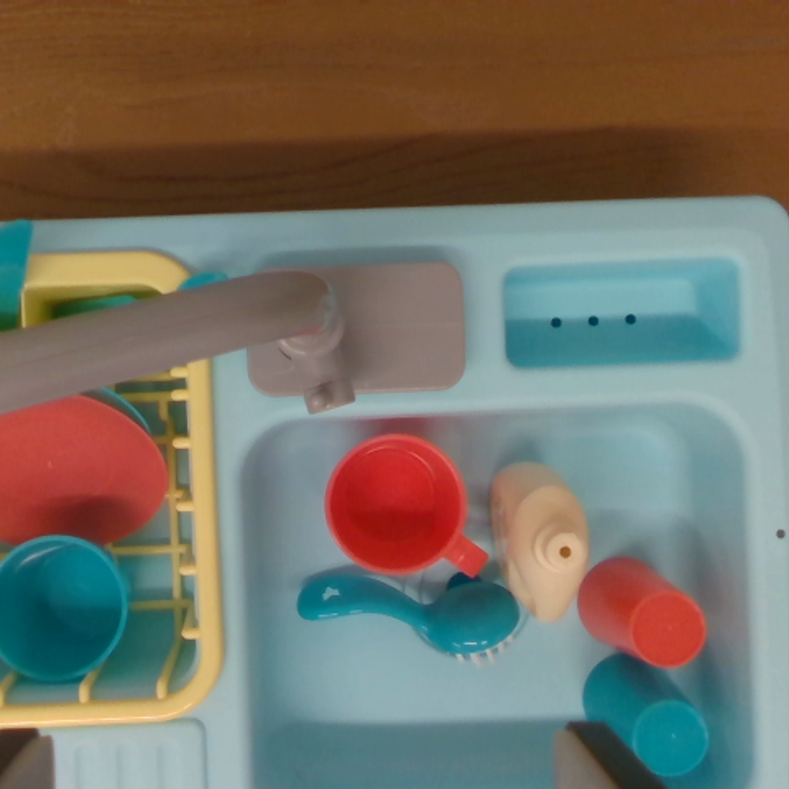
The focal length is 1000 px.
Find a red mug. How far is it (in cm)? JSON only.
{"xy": [396, 503], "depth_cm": 45.7}
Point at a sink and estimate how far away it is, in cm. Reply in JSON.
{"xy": [283, 493], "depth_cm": 45.4}
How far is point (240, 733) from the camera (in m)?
0.402
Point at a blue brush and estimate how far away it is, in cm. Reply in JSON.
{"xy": [418, 609], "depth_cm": 44.1}
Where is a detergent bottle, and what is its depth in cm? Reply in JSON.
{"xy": [539, 538], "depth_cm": 37.0}
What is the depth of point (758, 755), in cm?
40.4
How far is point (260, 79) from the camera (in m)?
0.500
